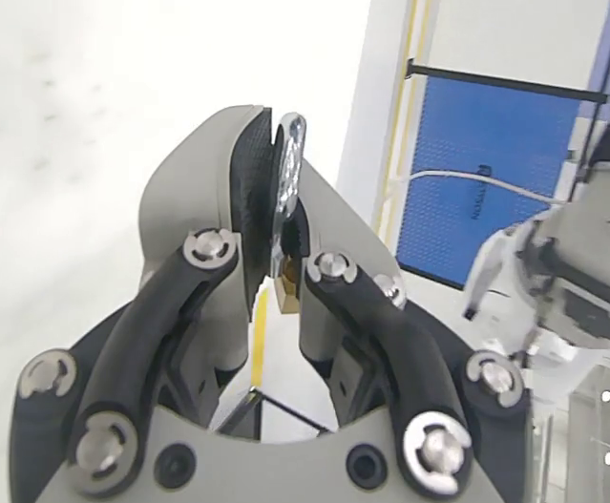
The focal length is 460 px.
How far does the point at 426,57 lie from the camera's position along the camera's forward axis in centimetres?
292.6

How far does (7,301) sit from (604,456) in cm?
784.6

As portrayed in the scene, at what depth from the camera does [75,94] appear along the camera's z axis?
223 millimetres

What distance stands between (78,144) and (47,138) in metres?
0.020

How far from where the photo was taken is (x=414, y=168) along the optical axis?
3.319 m

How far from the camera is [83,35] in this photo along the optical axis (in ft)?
0.691

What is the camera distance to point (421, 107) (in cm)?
309.1

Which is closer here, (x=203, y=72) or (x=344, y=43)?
(x=203, y=72)

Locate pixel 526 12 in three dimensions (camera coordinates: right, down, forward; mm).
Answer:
(1323, -1386, 2509)

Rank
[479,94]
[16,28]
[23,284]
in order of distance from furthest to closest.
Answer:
[479,94] > [23,284] > [16,28]

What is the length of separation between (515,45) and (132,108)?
9.762 ft

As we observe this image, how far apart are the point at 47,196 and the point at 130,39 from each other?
0.323 ft

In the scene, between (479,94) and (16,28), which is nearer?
(16,28)

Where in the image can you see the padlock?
(290, 155)

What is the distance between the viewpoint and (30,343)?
10.77 inches

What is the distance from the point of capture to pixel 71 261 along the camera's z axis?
27.3cm

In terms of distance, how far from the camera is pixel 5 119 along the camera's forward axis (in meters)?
0.197

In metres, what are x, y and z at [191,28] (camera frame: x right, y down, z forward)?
(-0.074, -0.144, 0.274)
